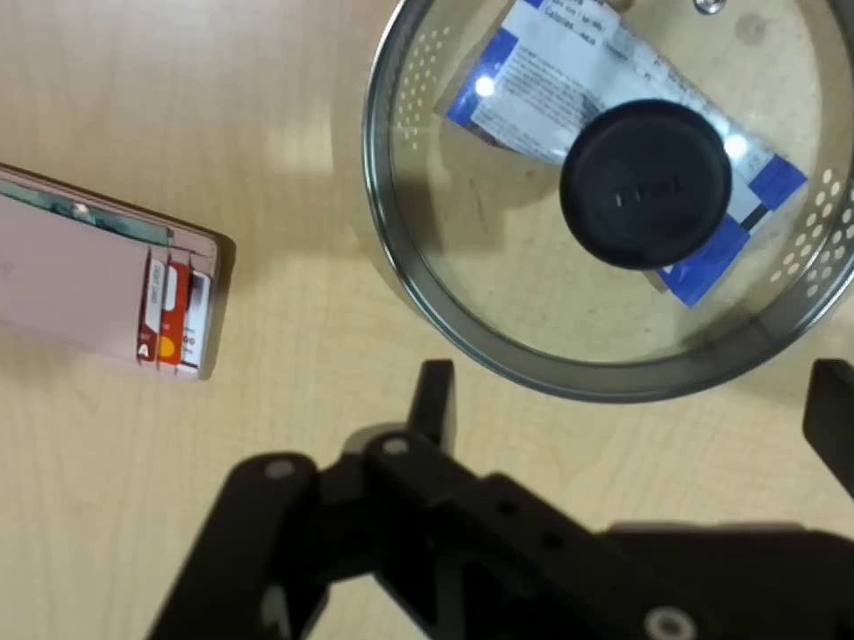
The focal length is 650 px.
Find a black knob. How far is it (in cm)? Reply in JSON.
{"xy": [647, 182], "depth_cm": 20.3}
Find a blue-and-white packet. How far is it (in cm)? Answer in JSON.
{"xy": [536, 99], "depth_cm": 25.5}
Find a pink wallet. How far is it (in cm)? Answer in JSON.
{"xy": [56, 266], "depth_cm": 29.6}
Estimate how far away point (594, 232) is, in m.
0.210
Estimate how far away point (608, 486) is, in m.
0.339
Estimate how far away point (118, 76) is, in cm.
27.6
